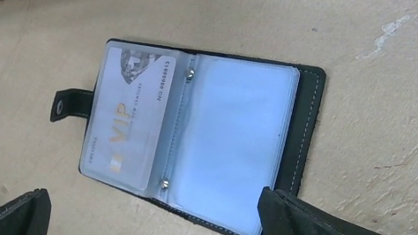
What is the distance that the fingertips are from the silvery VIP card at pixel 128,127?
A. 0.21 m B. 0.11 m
B. 0.11 m

